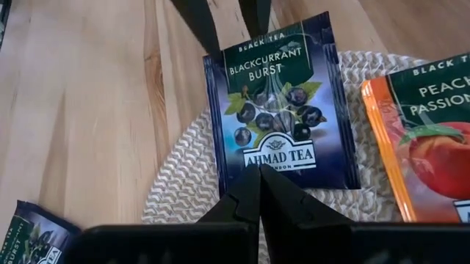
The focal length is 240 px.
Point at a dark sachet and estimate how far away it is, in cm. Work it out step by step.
Location: (280, 114)
Opposite edges: (212, 116), (345, 100)
Size in the image = sqrt((345 - 212)^2 + (116 - 100)^2) = 134 px
Physical size: about 6.0 cm
Distance = focal length * physical size / size in the image = 240 * 6.0 / 134 = 10.7 cm
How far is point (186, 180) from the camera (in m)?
0.115
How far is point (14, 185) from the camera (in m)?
0.166
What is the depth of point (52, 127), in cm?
16.8
